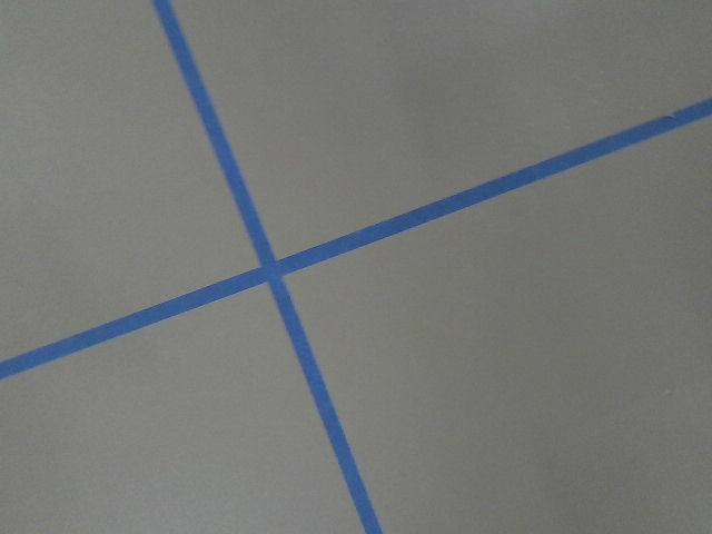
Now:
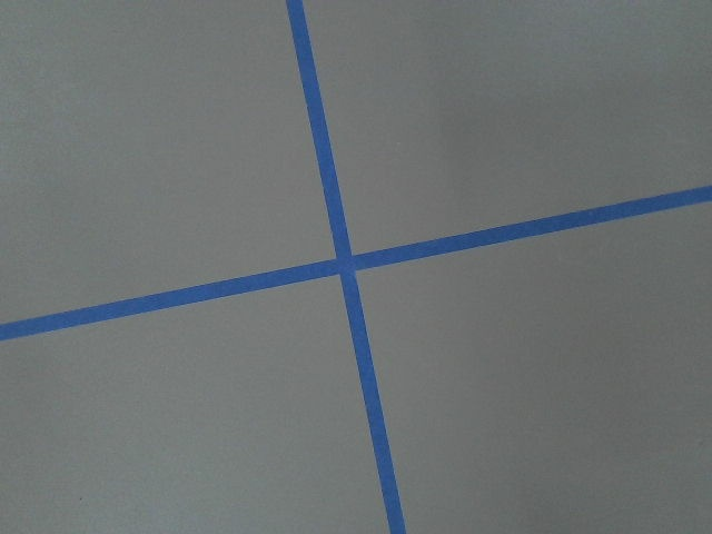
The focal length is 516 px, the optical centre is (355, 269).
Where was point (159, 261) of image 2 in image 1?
[81, 301]
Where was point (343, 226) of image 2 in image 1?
[261, 233]
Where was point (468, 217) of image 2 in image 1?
[389, 202]
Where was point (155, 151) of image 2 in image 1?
[55, 190]
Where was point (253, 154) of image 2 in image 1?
[155, 175]
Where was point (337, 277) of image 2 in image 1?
[266, 285]
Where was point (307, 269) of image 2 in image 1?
[233, 283]
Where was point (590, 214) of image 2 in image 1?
[513, 177]
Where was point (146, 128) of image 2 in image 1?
[42, 168]
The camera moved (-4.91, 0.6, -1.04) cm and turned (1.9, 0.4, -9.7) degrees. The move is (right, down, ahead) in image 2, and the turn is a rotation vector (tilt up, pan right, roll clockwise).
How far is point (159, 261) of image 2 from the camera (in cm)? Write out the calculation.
Match in image 1: (81, 301)
Lens distortion: small
With the camera's turn undone = (81, 301) rotated by (-1.9, -0.4, 9.7) degrees = (73, 271)
Parallax in x = 73 − 159 = -86 px
Pixels from centre = 73 − 355 = -282 px
Depth = (focal length × move right − pixels from centre × move ahead) ÷ parallax = (516 × (-4.91) − (-282) × (-1.04)) ÷ (-86) = (-2533.56 − 293.28) ÷ (-86) = -2826.84 ÷ (-86) = 32.9 cm
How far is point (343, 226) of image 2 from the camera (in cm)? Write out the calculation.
Match in image 1: (261, 233)
Lens distortion: small
With the camera's turn undone = (261, 233) rotated by (-1.9, -0.4, 9.7) degrees = (263, 234)
Parallax in x = 263 − 343 = -80 px
Pixels from centre = 263 − 355 = -92 px
Depth = (focal length × move right − pixels from centre × move ahead) ÷ parallax = (516 × (-4.91) − (-92) × (-1.04)) ÷ (-80) = (-2533.56 − 95.68) ÷ (-80) = -2629.24 ÷ (-80) = 32.9 cm
